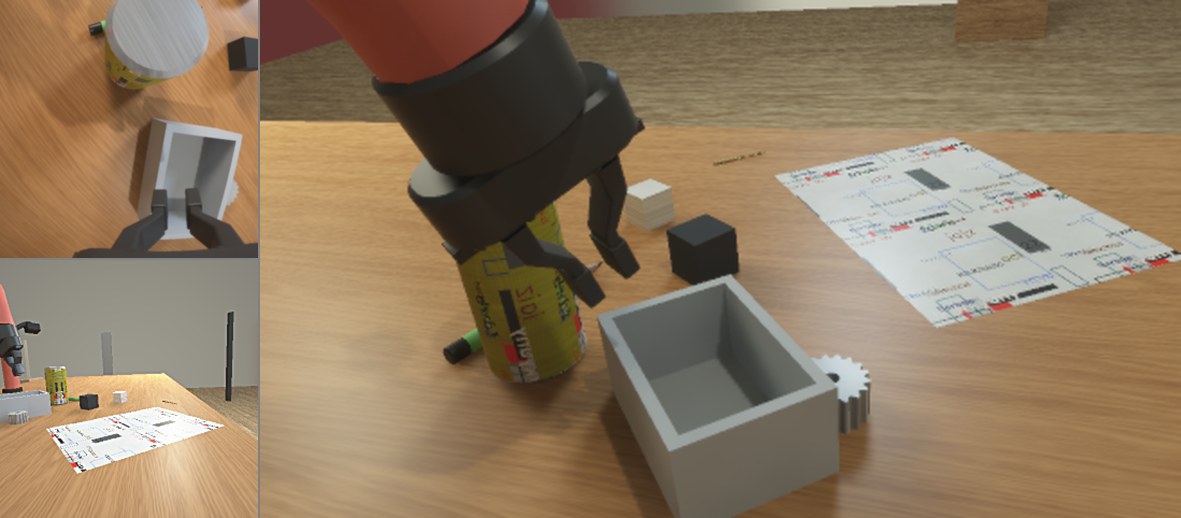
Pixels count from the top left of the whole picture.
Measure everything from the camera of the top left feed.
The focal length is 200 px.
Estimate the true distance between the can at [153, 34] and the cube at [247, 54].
161mm

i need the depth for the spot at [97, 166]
237mm

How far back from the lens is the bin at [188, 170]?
249mm

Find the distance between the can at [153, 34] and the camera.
106mm

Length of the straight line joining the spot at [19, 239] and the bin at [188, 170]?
259mm

